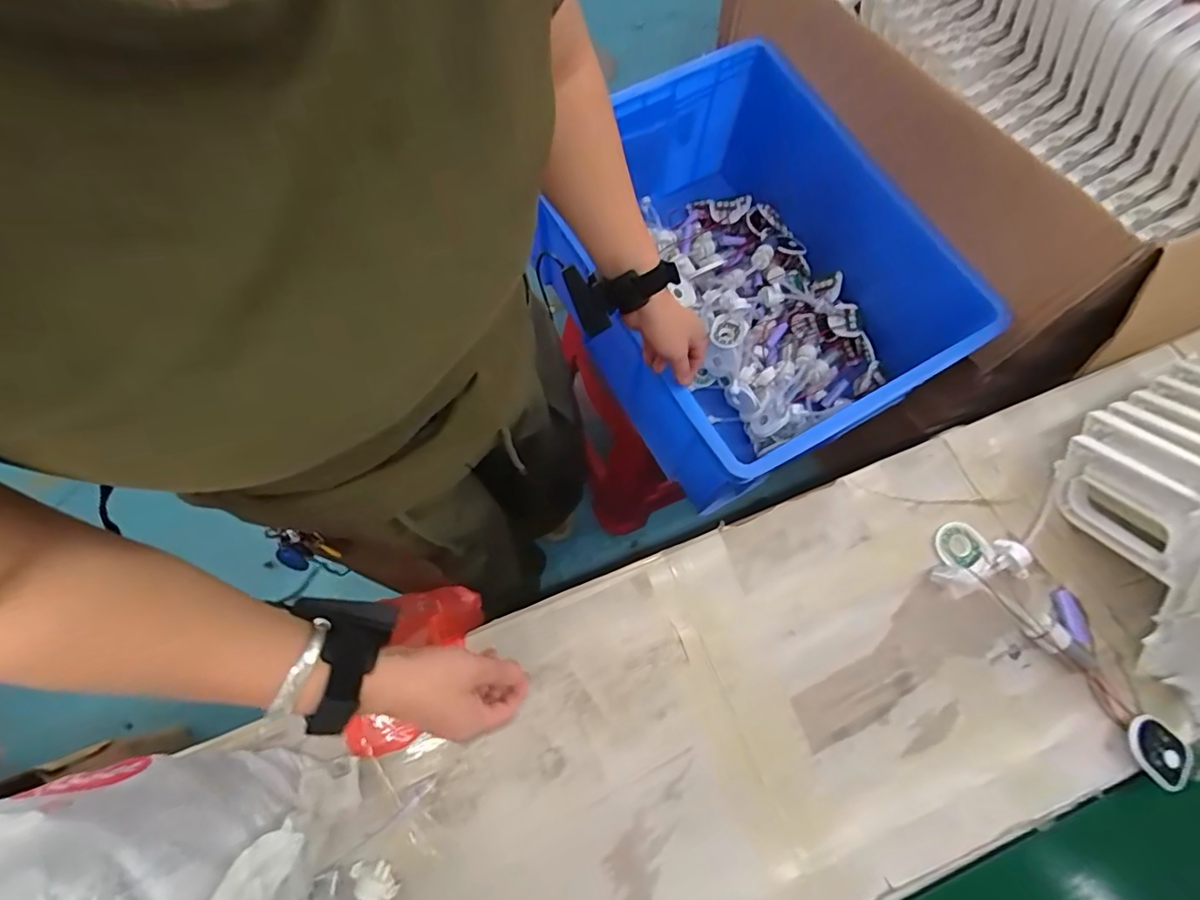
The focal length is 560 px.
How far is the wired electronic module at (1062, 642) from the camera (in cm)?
53.9
